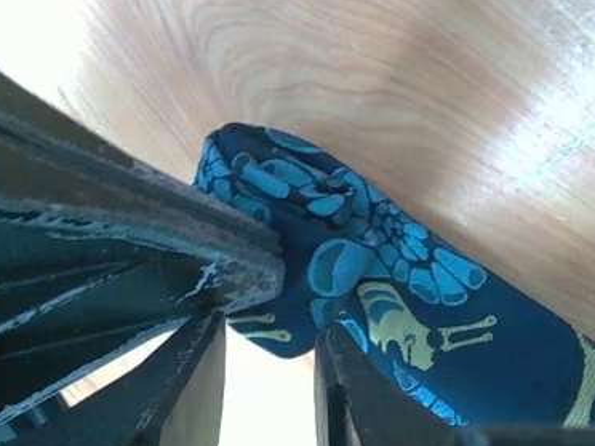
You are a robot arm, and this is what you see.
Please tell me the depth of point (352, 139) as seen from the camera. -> 0.172 m.
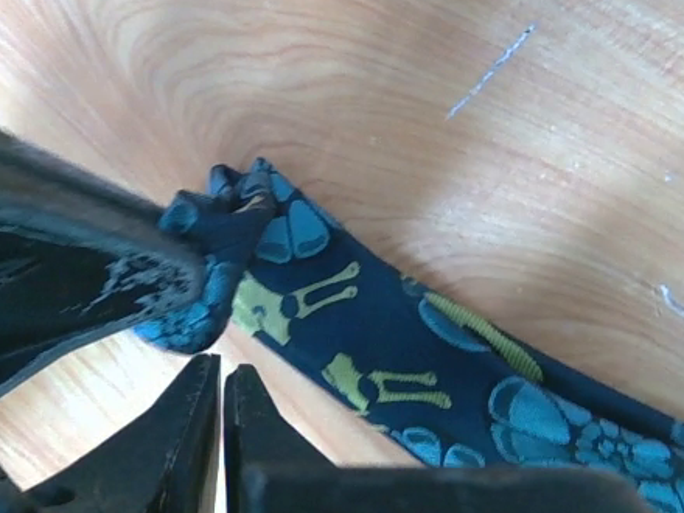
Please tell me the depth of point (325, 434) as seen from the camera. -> 0.172 m.
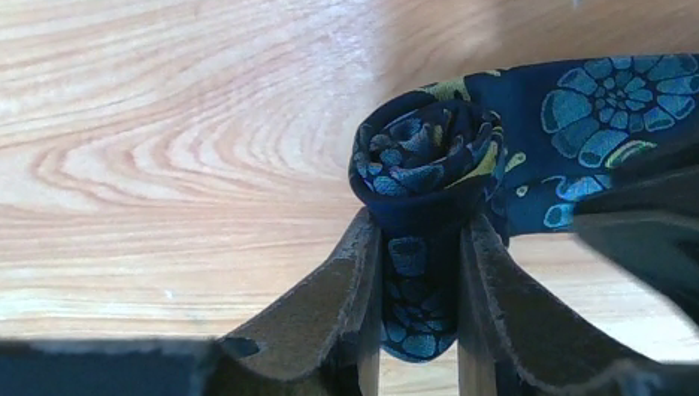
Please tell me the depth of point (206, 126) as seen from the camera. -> 0.194 m.
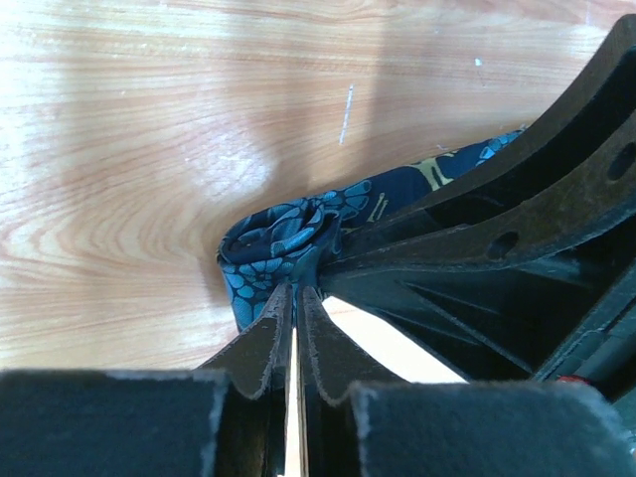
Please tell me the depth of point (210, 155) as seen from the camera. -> 0.153 m.
